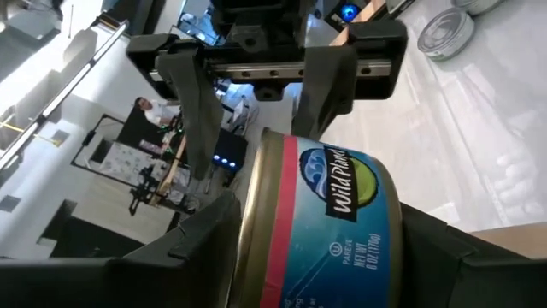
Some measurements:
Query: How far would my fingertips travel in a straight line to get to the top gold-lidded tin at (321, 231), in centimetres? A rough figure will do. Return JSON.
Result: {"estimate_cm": 3}
